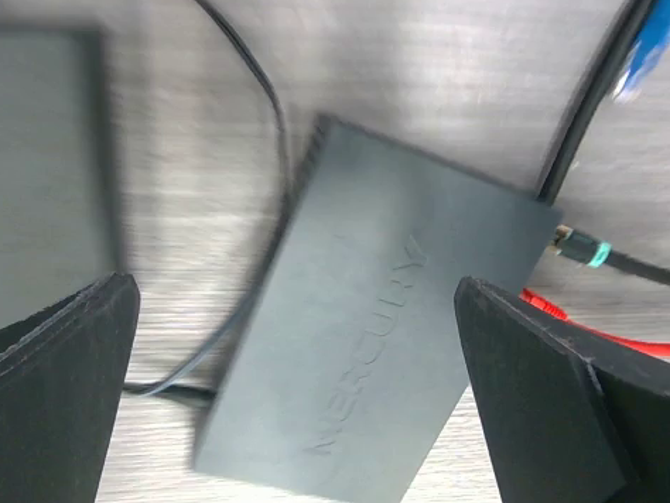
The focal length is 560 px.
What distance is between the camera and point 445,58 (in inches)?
8.14

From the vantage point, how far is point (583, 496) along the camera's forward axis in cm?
8.8

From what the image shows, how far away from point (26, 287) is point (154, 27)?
0.321 ft

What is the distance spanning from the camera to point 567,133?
227 millimetres

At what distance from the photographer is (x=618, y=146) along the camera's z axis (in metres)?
0.24

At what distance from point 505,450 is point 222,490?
19.8 cm

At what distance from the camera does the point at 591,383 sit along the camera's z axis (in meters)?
0.08

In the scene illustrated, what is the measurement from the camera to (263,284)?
209mm

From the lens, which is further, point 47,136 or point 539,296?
point 539,296

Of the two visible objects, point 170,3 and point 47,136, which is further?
point 170,3

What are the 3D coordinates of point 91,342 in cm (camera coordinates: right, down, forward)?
(-5.1, 1.9, 11.6)

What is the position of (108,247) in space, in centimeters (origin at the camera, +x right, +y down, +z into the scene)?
(-7.4, -0.1, 17.8)

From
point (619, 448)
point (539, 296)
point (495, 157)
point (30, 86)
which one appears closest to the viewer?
point (619, 448)

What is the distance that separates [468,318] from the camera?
0.14m

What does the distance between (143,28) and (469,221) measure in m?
0.14

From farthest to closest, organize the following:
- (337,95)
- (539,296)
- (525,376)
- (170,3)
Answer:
(539,296) > (337,95) > (170,3) > (525,376)

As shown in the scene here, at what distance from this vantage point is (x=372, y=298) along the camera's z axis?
0.22m

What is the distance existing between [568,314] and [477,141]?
0.332 feet

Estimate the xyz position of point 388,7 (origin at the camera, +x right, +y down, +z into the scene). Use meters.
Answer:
(0.019, -0.088, 0.195)

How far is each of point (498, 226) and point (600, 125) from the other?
66 millimetres

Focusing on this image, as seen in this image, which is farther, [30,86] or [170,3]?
[170,3]

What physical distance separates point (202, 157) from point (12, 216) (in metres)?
0.07

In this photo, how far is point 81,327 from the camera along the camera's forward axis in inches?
4.33
